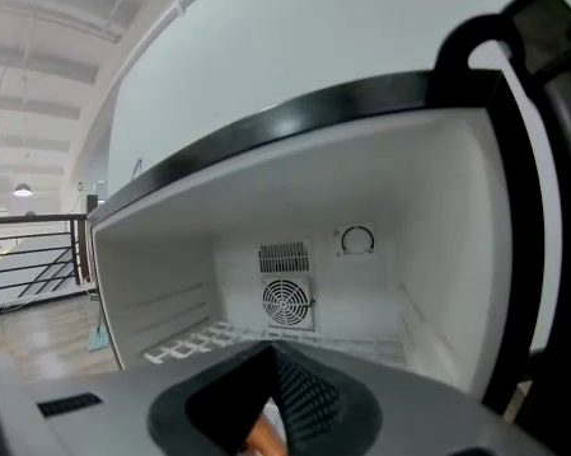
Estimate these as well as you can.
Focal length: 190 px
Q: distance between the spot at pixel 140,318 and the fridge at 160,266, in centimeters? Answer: Roughly 9.0 centimeters.
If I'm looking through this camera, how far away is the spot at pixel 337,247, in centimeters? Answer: Roughly 27.0 centimeters.
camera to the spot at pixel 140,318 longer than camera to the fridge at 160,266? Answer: No.
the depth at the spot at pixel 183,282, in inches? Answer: Roughly 12.4 inches.
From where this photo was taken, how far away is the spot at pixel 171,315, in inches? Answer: Roughly 10.9 inches.
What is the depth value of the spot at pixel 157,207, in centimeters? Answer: Roughly 13.8 centimeters.
